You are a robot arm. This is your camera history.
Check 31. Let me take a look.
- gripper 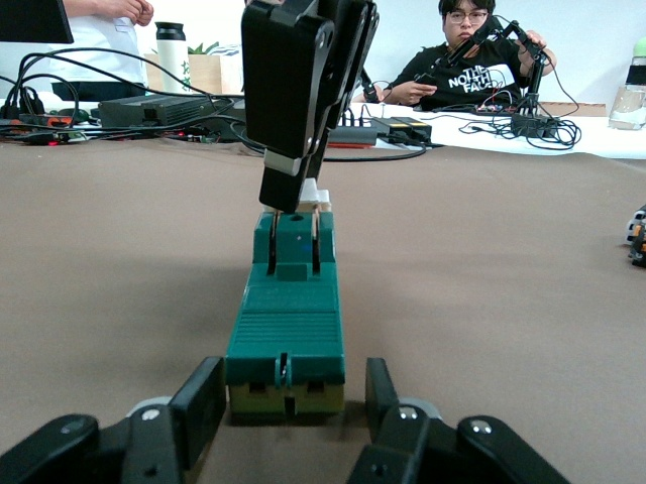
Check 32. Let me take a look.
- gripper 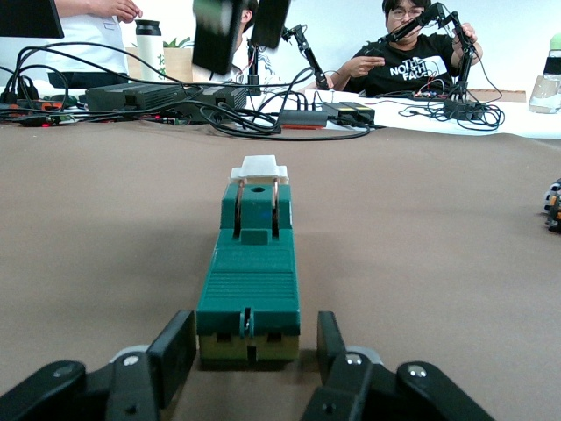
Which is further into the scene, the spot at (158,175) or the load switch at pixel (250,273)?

spot at (158,175)

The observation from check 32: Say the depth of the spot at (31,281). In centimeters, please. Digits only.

19.9

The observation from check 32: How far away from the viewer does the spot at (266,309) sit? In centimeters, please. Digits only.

14.1

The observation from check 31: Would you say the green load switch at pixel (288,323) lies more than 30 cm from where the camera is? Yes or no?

No

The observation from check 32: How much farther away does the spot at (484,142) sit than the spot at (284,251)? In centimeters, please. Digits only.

40.3

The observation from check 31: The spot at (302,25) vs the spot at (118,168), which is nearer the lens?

spot at (302,25)

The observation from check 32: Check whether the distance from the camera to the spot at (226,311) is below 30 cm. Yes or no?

Yes

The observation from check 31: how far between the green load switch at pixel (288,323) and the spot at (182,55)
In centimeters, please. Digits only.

102.0

